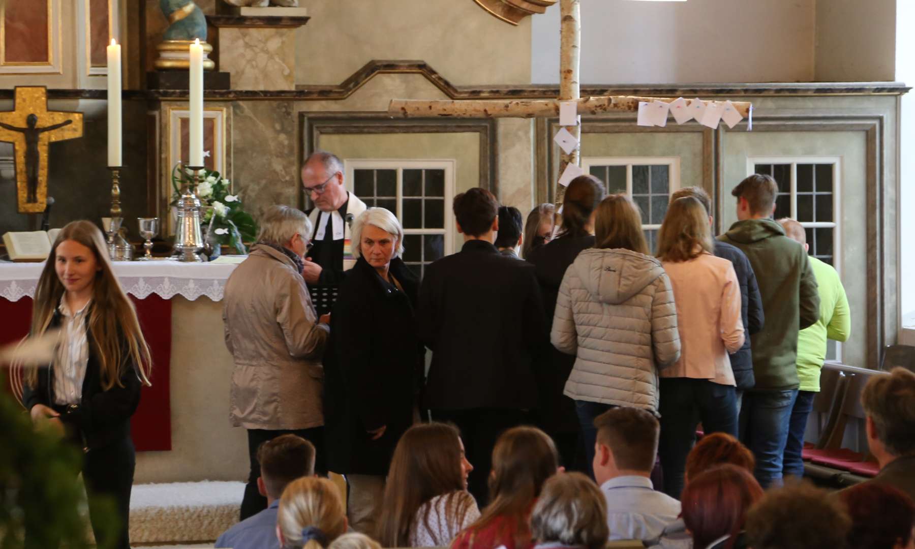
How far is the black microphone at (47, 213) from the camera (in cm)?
1684.4
